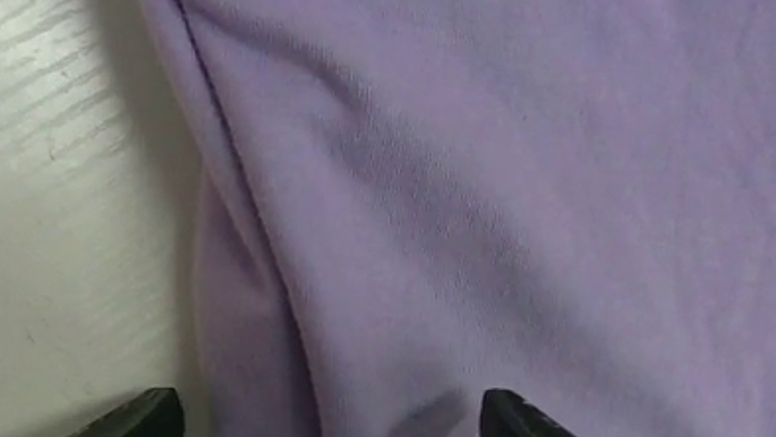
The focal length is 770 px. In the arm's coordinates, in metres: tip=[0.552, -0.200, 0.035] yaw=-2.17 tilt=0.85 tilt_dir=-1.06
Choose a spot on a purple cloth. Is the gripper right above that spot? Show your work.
Purple cloth: at (607, 128)
Spot straight below the gripper: (325, 407)
Gap right in the image ≈ 0.066 m
Gap up in the image ≈ 0.056 m
Image right, in the arm's axes = (cos(yaw), sin(yaw)) = (cos(-2.17), sin(-2.17)) = (-0.564, -0.826)
Image up, in the arm's axes = (-sin(yaw), cos(yaw)) = (0.826, -0.564)
Move = gap right × image right + gap up × image up = 0.066 × (-0.564, -0.826) + 0.056 × (0.826, -0.564) = (0.009, -0.086) m
Target = tip + move = (0.552, -0.200) + (0.009, -0.086) = (0.561, -0.286) m
Length of the move = √(0.009² + (-0.086)²) = 0.086 m
Lined up (within 0.02 m)? 0.086 ≥ 0.02, so no
